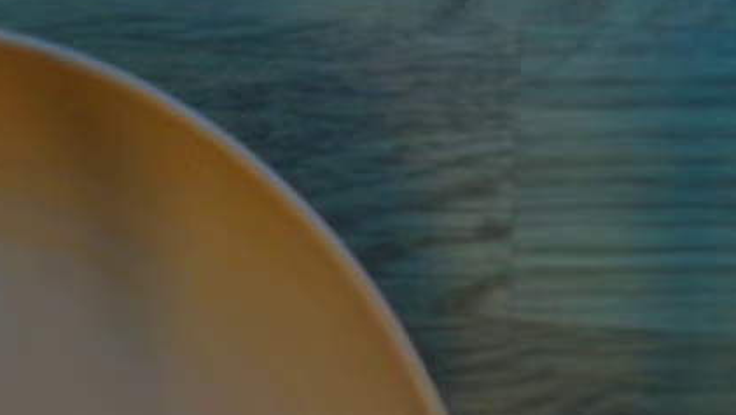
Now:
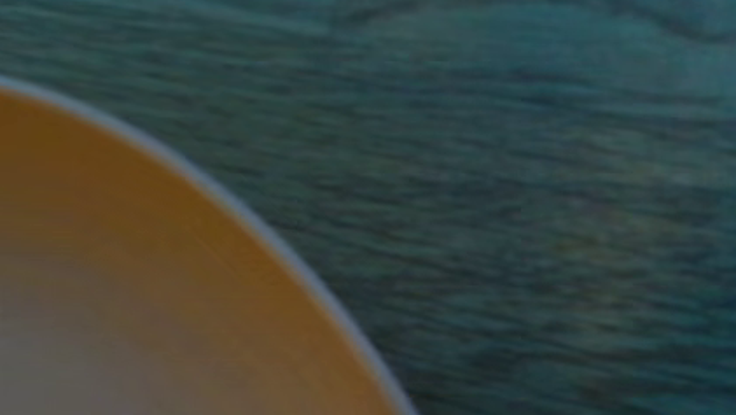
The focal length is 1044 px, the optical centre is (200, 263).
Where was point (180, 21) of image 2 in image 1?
out of view
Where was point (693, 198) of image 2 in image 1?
[252, 92]
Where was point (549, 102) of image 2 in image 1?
[144, 36]
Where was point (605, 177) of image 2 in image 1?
[192, 86]
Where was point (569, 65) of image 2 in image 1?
[153, 7]
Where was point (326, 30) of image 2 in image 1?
out of view
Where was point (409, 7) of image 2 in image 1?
out of view
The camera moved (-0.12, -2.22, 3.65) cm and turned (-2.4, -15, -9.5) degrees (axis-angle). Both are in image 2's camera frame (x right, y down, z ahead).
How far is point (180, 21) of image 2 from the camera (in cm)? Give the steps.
Match in image 1: out of view, so can't triangulate
Depth ≈ 15.2 cm
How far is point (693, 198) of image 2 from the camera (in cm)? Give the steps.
Match in image 1: (252, 92)
Lens distortion: small
Corrected for the turn = (252, 92) rotated by (2.4, 15, 9.5) degrees = (570, 72)
Disparity in y = 72 − 198 = -126 px
Pixels from centre = 72 − 263 = -191 px
Depth = (focal length × move down − pixels from centre × move ahead) ÷ disparity = (1044 × (-2.22) − (-191) × 3.65) ÷ (-126) = (-2317.68 − (-697.15)) ÷ (-126) = -1620.53 ÷ (-126) = 12.9 cm
